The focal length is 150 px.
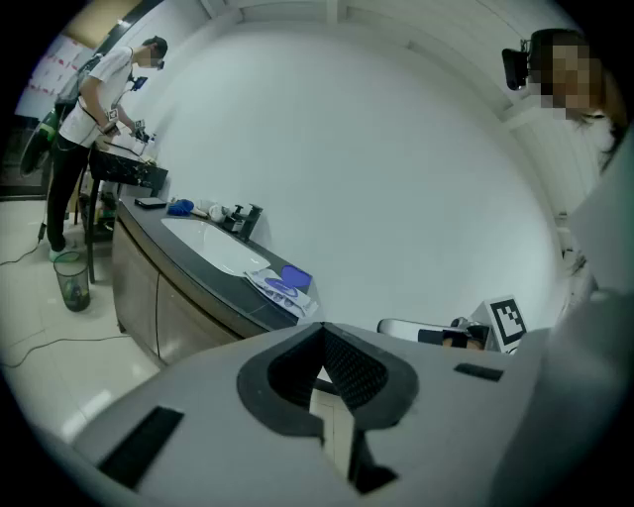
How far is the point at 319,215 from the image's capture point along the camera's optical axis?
0.747 meters

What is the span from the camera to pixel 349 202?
73.4 cm

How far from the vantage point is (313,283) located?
2.605 feet

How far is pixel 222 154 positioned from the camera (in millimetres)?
714

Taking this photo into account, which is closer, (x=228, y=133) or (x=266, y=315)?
(x=266, y=315)

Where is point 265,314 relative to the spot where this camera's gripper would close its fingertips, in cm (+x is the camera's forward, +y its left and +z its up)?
(22.3, 13.7, -9.7)

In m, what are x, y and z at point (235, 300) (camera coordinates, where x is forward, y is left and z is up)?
(0.316, 0.198, -0.114)

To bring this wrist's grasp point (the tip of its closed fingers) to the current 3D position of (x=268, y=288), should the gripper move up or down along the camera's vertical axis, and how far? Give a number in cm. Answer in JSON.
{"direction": "down", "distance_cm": 4.9}

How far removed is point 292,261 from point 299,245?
9.8cm

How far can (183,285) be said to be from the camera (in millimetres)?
293

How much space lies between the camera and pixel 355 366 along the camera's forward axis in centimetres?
6.9

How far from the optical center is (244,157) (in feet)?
2.347

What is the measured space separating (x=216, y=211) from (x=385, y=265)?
0.955m

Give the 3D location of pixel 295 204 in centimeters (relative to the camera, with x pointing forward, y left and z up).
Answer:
(74.3, 12.2, 24.6)

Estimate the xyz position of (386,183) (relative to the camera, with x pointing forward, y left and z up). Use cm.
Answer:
(71.4, -35.7, 36.4)

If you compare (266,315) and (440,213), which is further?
(440,213)

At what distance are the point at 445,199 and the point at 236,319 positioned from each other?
1122mm

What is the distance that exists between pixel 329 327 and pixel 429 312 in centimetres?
104.2

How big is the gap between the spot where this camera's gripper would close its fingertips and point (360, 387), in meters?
0.053

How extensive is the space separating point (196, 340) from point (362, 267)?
74.9cm

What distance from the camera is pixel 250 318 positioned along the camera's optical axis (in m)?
0.299

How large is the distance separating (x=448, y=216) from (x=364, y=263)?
1.977 ft

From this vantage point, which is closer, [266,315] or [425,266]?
[266,315]

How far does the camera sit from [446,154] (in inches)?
26.39

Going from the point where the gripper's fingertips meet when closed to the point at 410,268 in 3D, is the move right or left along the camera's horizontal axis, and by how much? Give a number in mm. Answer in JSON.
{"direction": "right", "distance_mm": 505}
